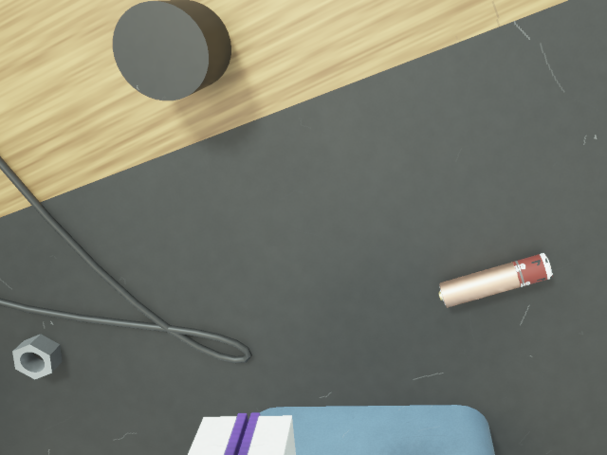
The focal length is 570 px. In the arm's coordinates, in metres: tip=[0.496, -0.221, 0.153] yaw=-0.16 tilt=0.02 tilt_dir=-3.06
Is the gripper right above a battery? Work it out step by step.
Battery: pixel (495, 280)
Spot straight below the gripper: (321, 220)
Gap right in the picture ≈ 0.069 m
Gap up in the picture ≈ -0.022 m
Picture right, in the arm's axes = (cos(yaw), sin(yaw)) = (cos(-0.16), sin(-0.16)) = (0.987, -0.159)
Picture up, in the arm's axes = (-sin(yaw), cos(yaw)) = (0.159, 0.987)
Move = gap right × picture right + gap up × picture up = 0.069 × (0.987, -0.159) + (-0.022) × (0.159, 0.987) = (0.065, -0.033) m
New position = tip + move = (0.496, -0.221) + (0.065, -0.033) = (0.561, -0.254) m
Distance to move = √(0.065² + (-0.033)²) = 0.073 m
Lined up (within 0.02 m)? 0.073 ≥ 0.02, so no
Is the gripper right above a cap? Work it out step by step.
Cap: pixel (171, 47)
Spot straight below the gripper: (321, 220)
Gap right in the picture ≈ -0.039 m
Gap up in the picture ≈ 0.070 m
Picture right, in the arm's axes = (cos(yaw), sin(yaw)) = (cos(-0.16), sin(-0.16)) = (0.987, -0.159)
Picture up, in the arm's axes = (-sin(yaw), cos(yaw)) = (0.159, 0.987)
Move = gap right × picture right + gap up × picture up = -0.039 × (0.987, -0.159) + 0.070 × (0.159, 0.987) = (-0.027, 0.075) m
New position = tip + move = (0.496, -0.221) + (-0.027, 0.075) = (0.469, -0.146) m
Distance to move = √((-0.027)² + 0.075²) = 0.080 m
Lined up (within 0.02 m)? 0.080 ≥ 0.02, so no
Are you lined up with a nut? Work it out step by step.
Nut: pixel (33, 363)
Spot straight below the gripper: (321, 220)
Gap right in the picture ≈ -0.132 m
Gap up in the picture ≈ -0.065 m
Picture right, in the arm's axes = (cos(yaw), sin(yaw)) = (cos(-0.16), sin(-0.16)) = (0.987, -0.159)
Picture up, in the arm's axes = (-sin(yaw), cos(yaw)) = (0.159, 0.987)
Move = gap right × picture right + gap up × picture up = -0.132 × (0.987, -0.159) + (-0.065) × (0.159, 0.987) = (-0.141, -0.043) m
New position = tip + move = (0.496, -0.221) + (-0.141, -0.043) = (0.355, -0.264) m
Distance to move = √((-0.141)² + (-0.043)²) = 0.147 m
Lined up (within 0.02 m)? 0.147 ≥ 0.02, so no
